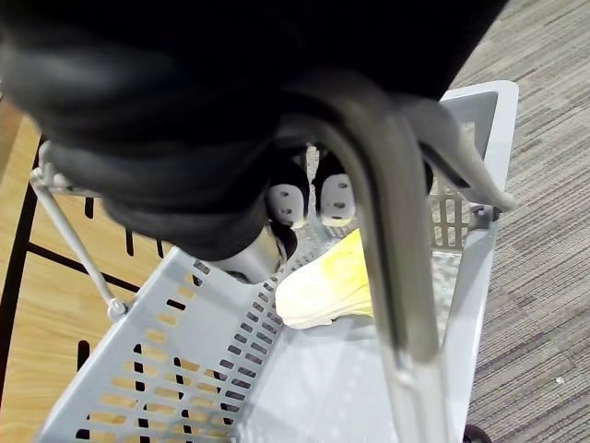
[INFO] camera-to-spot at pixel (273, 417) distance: 12.3in.
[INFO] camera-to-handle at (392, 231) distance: 2.3in.
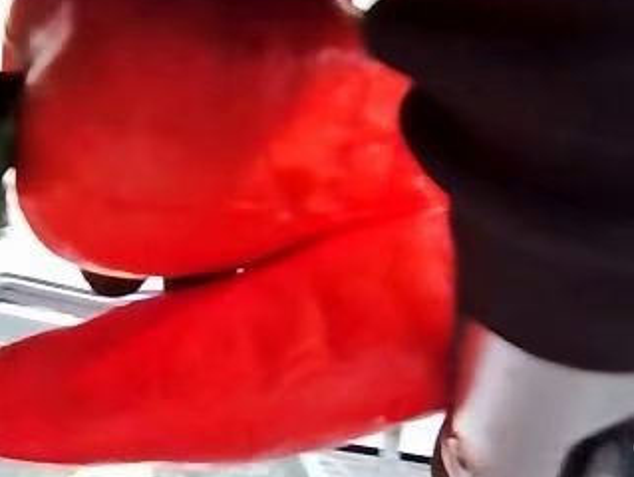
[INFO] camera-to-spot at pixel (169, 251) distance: 3.2in.
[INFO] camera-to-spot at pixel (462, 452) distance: 3.5in.
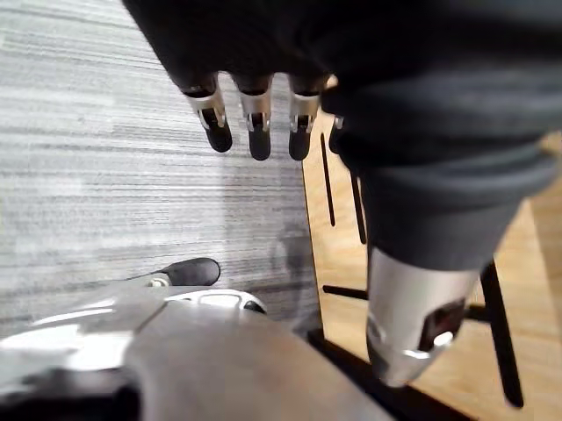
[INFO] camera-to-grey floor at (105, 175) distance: 21.3in.
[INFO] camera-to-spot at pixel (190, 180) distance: 23.3in.
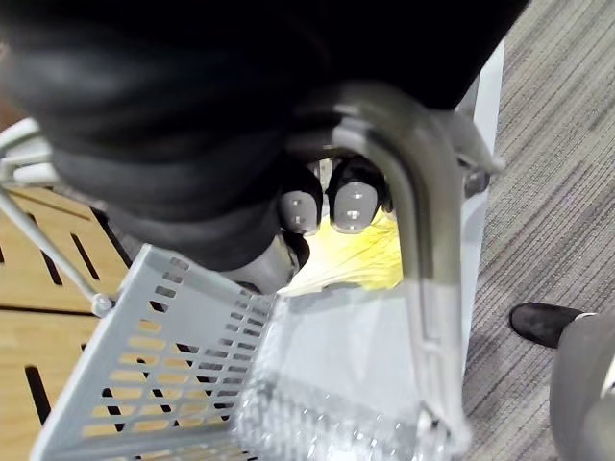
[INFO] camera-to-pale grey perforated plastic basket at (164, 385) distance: 10.8in.
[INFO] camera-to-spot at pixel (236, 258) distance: 3.1in.
